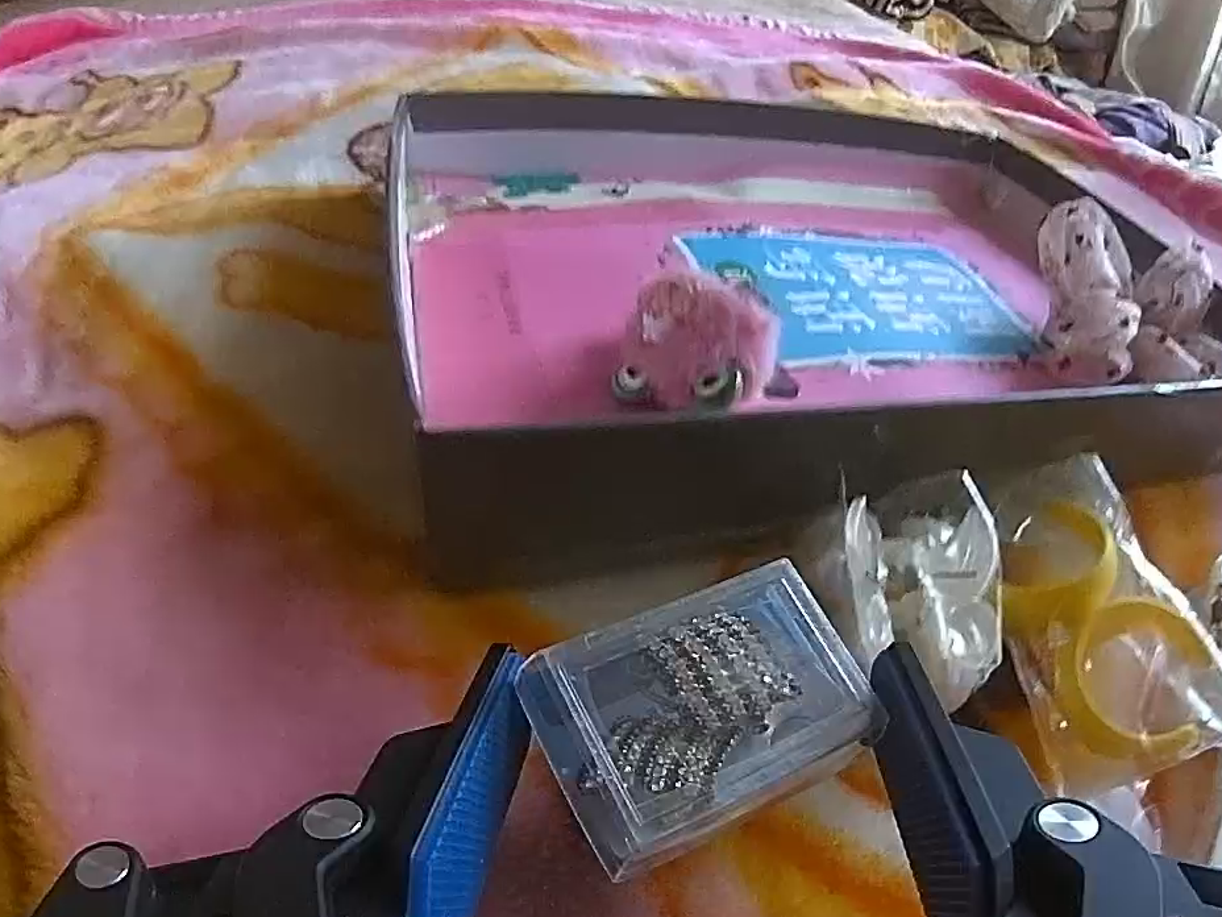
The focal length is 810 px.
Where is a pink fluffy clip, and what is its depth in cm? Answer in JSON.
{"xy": [699, 340], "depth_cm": 19.2}
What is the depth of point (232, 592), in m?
0.143
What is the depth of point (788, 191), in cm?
35.0
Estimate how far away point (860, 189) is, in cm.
37.0
